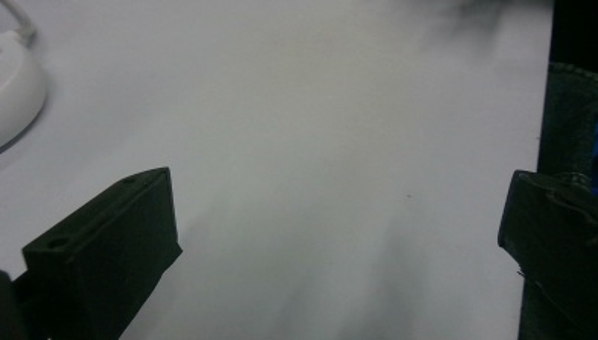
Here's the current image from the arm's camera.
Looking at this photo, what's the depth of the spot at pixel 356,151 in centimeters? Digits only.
20.3
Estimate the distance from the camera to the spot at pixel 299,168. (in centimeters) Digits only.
19.3
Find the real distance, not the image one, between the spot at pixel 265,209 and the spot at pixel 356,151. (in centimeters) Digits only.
6.8
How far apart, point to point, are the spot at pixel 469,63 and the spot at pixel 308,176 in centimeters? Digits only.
17.9
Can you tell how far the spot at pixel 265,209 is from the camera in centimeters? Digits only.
17.5
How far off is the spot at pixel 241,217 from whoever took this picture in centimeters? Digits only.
17.1
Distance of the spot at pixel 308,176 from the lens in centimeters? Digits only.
19.0
